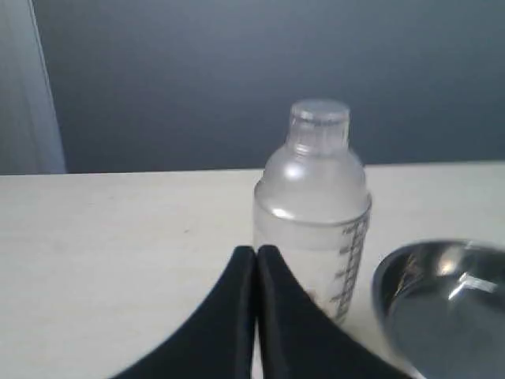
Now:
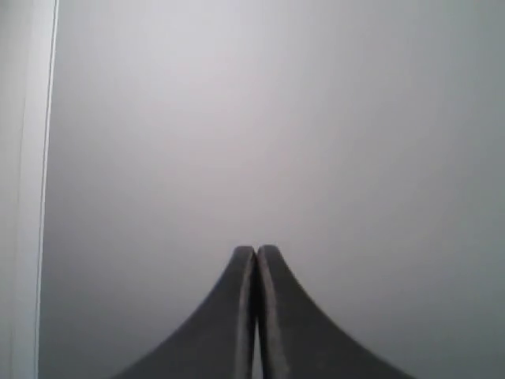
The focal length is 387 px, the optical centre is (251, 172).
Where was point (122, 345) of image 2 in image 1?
[134, 91]
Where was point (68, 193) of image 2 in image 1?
out of view
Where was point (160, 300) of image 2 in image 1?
[166, 44]
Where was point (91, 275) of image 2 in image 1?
[89, 16]
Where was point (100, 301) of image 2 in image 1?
[104, 45]
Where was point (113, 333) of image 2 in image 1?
[122, 79]
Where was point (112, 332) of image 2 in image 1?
[121, 78]
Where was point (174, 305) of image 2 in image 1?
[181, 50]
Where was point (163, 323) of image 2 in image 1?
[172, 69]
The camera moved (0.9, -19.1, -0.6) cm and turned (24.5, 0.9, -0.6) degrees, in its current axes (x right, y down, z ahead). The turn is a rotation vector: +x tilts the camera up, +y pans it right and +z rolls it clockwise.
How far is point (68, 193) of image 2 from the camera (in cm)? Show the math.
Match in image 1: out of view, so can't triangulate
Depth ≈ 86.1 cm
